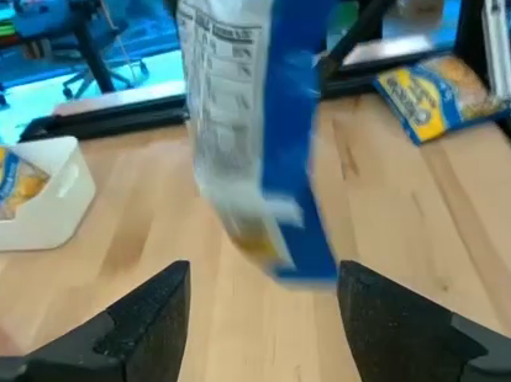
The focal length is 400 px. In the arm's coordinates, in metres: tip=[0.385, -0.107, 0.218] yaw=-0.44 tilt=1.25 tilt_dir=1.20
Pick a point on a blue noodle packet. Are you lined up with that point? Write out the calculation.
Blue noodle packet: pixel (253, 21)
Going straight down, the gripper lands: below the picture
Gap right in the picture ~ 0.009 m
Gap up in the picture ~ 0.026 m
Picture right, in the arm's axes = (cos(yaw), sin(yaw)) = (cos(-0.44), sin(-0.44)) = (0.905, -0.426)
Picture up, in the arm's axes = (-sin(yaw), cos(yaw)) = (0.426, 0.905)
Move = gap right * picture right + gap up * picture up = 0.009 * (0.905, -0.426) + 0.026 * (0.426, 0.905) = (0.019, 0.020) m
Target = tip + move = (0.385, -0.107) + (0.019, 0.020) = (0.404, -0.087) m
Distance to move = sqrt(0.019**2 + 0.020**2) = 0.028 m
Lined up (within 0.02 m)? 0.028 >= 0.02, so no
